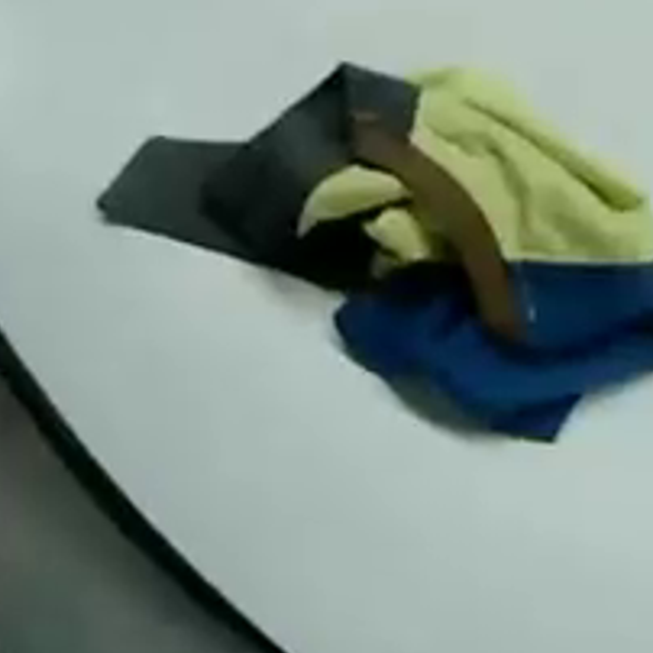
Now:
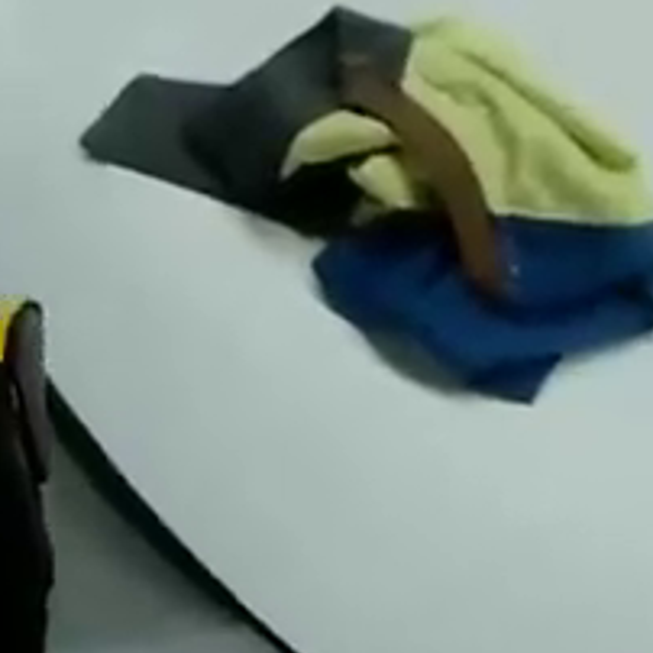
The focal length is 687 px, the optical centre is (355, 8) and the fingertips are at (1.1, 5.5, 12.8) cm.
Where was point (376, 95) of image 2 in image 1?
[386, 149]
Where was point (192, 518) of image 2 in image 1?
[221, 563]
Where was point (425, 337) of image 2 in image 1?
[443, 382]
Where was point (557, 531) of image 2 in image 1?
[585, 563]
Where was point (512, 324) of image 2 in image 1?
[530, 367]
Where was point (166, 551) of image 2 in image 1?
[196, 593]
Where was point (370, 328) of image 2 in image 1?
[391, 376]
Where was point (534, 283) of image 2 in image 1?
[550, 325]
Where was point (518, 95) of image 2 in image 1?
[527, 142]
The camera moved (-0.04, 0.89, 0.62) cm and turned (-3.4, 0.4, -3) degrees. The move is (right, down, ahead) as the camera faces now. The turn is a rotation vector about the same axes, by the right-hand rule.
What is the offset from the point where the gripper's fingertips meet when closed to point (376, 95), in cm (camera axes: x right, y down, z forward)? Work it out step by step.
Same point in image 1: (386, 149)
Lens distortion: too large to triangulate
Estimated depth ≈ 34.8 cm
Right of the camera = (x − centre x) × depth / focal length = (376 − 355) × 34.8 / 687 = 1.1 cm
Down from the camera = (y − centre y) × depth / focal length = (95 − 8) × 34.8 / 687 = 4.4 cm
From the fingertips = (right, down, depth) − fingertips = (1.1, 4.4, 34.8) − (1.1, 5.5, 12.8) = (0.0, -1.1, 22.0) cm
Between the fingers? no
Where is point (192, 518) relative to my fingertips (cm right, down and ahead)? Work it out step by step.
Same point in image 1: (221, 563)
Lens distortion: too large to triangulate
Estimated depth ≈ 21.7 cm
Right of the camera ≈ -6.7 cm
Down from the camera ≈ 20.8 cm
From the fingertips = (right, down, depth) − fingertips = (-6.7, 20.8, 21.7) − (1.1, 5.5, 12.8) = (-7.8, 15.3, 8.9) cm
Between the fingers? no
